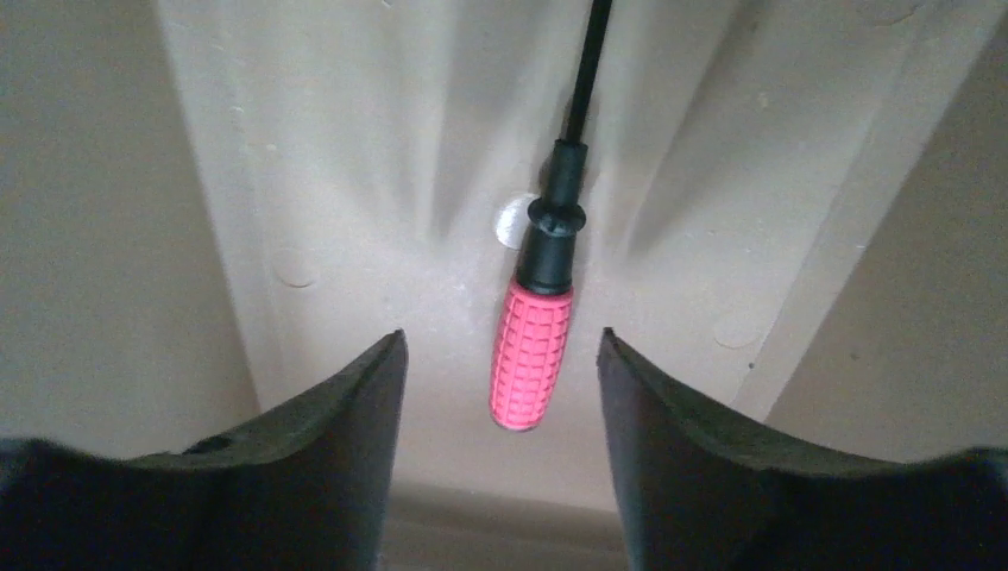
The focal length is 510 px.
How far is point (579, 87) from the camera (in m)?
0.128
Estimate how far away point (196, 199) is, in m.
0.147
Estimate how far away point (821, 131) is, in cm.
13.1
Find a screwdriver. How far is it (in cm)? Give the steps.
Position in the image: (530, 344)
Edges: (528, 209), (584, 220)
Size in the image = sqrt((584 - 528)**2 + (220 - 209)**2) = 57 px
Real size ~ 1.6 cm
Distance from the camera = focal length * real size / size in the image = 510 * 1.6 / 57 = 14.3 cm
